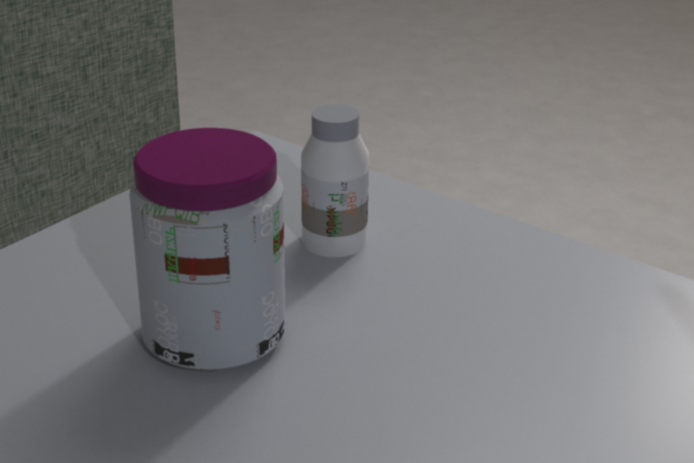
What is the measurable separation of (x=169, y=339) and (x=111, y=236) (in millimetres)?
164

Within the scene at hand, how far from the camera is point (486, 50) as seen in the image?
3326 millimetres

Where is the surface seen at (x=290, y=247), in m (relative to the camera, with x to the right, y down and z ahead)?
(-0.037, 0.010, 0.734)

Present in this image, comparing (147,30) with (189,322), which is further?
(147,30)

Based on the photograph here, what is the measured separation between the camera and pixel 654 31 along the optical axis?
349.7 centimetres

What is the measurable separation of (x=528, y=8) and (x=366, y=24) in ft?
1.850

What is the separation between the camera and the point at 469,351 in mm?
633

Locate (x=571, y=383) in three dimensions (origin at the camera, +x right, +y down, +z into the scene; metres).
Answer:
(0.122, 0.082, 0.608)

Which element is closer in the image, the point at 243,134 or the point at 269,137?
the point at 243,134

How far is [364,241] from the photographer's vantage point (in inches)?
28.86

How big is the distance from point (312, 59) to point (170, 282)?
8.877 ft

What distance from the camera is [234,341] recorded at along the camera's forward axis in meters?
0.600

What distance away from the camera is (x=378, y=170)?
2599mm

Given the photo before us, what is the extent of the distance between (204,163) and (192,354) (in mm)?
104

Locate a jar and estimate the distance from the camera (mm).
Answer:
(209, 247), 569 mm

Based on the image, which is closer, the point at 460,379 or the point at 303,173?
the point at 460,379

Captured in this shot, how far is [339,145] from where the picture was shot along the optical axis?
69.2cm

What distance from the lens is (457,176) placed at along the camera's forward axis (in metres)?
2.578
